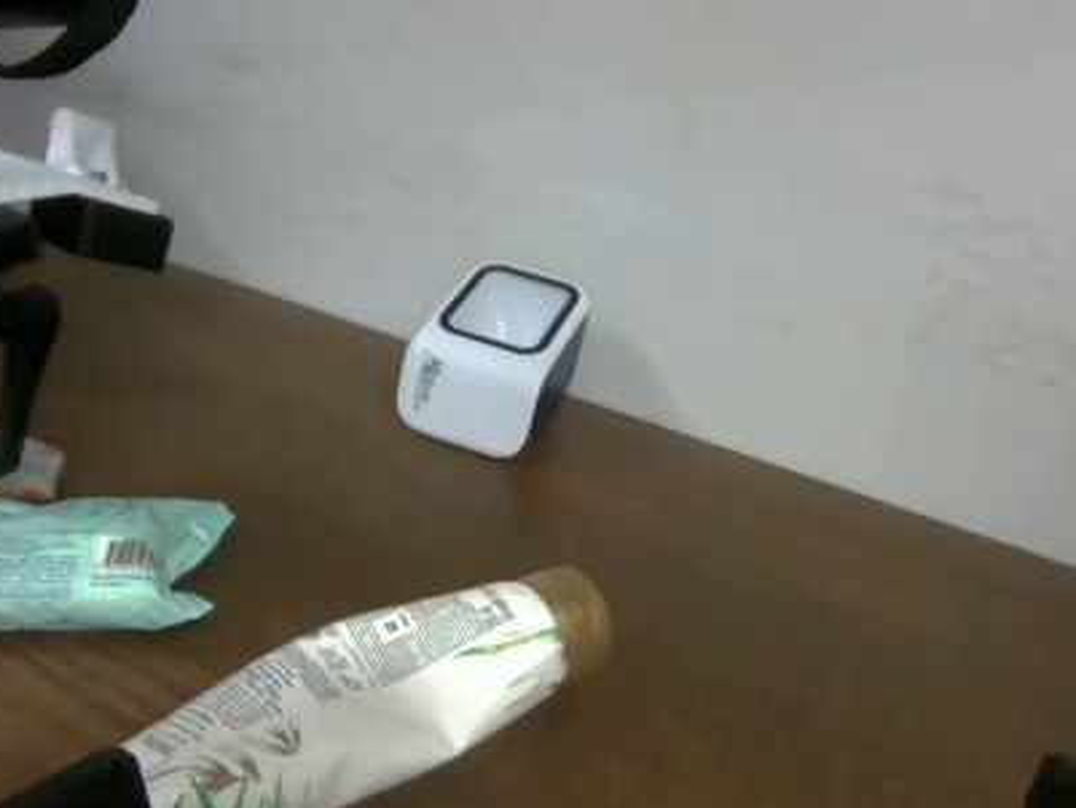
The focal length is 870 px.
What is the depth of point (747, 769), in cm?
35.7
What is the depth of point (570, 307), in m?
0.58
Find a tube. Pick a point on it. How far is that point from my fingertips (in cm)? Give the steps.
Where the fingertips would meet: at (572, 800), depth ≈ 9.5 cm
Tube: at (387, 688), depth ≈ 30.2 cm
Ahead = object depth - fingertip depth = 30.2 - 9.5 = 20.7 cm
Right of the fingertips ≈ -6.5 cm
Down from the fingertips ≈ 3.8 cm
Distance = sqrt(ahead^2 + right^2 + down^2) = sqrt(20.7^2 + (-6.5)^2 + 3.8^2) = 22.0 cm
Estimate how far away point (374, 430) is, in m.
0.55
